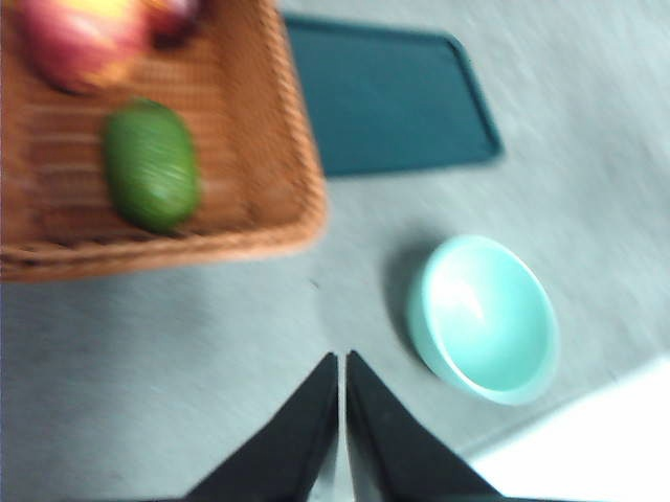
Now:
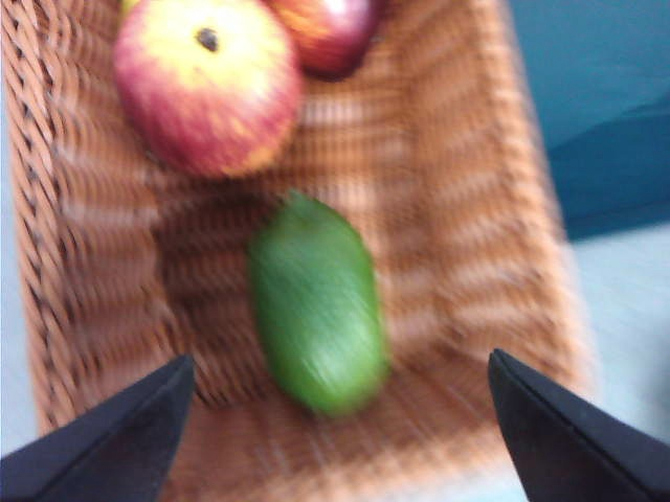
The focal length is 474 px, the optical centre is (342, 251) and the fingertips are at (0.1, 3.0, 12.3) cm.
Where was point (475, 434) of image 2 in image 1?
[257, 233]
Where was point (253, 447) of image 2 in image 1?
[99, 229]
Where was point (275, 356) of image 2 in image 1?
[117, 176]
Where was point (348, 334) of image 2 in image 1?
[170, 166]
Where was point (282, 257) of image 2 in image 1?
[129, 121]
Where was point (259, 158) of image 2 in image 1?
[114, 70]
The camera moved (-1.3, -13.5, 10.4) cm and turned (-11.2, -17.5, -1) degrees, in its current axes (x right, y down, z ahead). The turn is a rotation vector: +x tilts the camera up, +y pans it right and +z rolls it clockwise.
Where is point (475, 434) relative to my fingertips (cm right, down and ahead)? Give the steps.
In image 1: (257, 233)
Lens distortion: small
Without the rotation = (257, 233) rotated by (11.2, 17.5, 1) degrees = (404, 138)
Shift in y = 138 - 434 = -296 px
Pixels from centre = 138 - 251 = -113 px
Depth = (focal length × move down - pixels from centre × move ahead) / shift = (474 × (-13.5) - (-113) × 10.4) / (-296) = (-6399 - (-1175.2)) / (-296) = -5223.8 / (-296) = 17.6 cm
Right of the camera = (x - centre x) × depth / focal length = (475 - 342) × 17.6 / 474 = 4.9 cm
Down from the camera = (y - centre y) × depth / focal length = (434 - 251) × 17.6 / 474 = 6.8 cm
Offset = (right, down, depth) - fingertips = (4.9, 6.8, 17.6) - (0.1, 3.0, 12.3) = (4.8, 3.8, 5.3) cm
Between the fingers? no
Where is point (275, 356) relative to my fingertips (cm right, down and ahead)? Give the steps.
In image 1: (117, 176)
Lens distortion: small
Without the rotation = (117, 176) rotated by (11.2, 17.5, 1) degrees = (272, 85)
Shift in y = 85 - 356 = -271 px
Pixels from centre = 85 - 251 = -166 px
Depth = (focal length × move down - pixels from centre × move ahead) / shift = (474 × (-13.5) - (-166) × 10.4) / (-271) = (-6399 - (-1726.4)) / (-271) = -4672.6 / (-271) = 17.2 cm
Right of the camera = (x - centre x) × depth / focal length = (275 - 342) × 17.2 / 474 = -2.4 cm
Down from the camera = (y - centre y) × depth / focal length = (356 - 251) × 17.2 / 474 = 3.8 cm
Offset = (right, down, depth) - fingertips = (-2.4, 3.8, 17.2) - (0.1, 3.0, 12.3) = (-2.5, 0.8, 4.9) cm
Between the fingers? no
